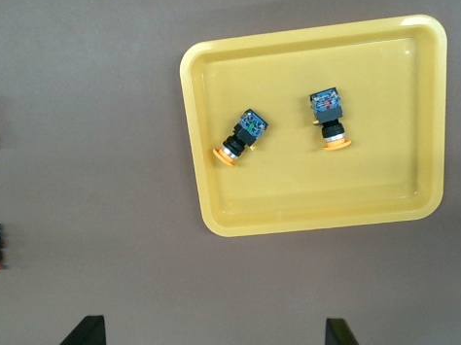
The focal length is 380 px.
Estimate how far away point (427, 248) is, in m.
0.556
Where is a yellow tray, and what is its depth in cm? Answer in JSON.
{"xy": [310, 31], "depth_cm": 45.7}
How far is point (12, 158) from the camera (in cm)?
55.0
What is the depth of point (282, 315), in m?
0.600
